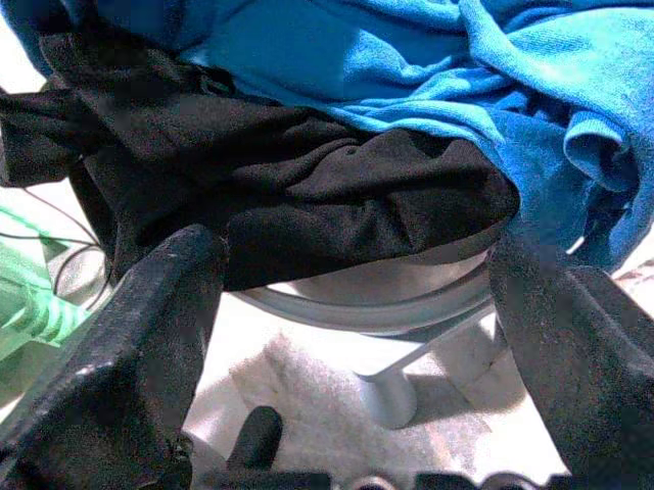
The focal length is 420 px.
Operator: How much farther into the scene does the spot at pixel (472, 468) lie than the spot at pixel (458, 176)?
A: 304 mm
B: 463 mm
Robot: B
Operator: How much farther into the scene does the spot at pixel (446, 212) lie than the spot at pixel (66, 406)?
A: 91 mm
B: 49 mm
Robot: A
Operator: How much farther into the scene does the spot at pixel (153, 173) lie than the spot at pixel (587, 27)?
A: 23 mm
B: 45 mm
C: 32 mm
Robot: B
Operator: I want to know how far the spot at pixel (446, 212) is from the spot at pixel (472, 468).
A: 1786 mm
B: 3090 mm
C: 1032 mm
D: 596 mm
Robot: D
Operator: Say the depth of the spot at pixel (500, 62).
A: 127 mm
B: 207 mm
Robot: A
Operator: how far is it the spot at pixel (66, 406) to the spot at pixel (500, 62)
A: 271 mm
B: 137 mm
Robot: B
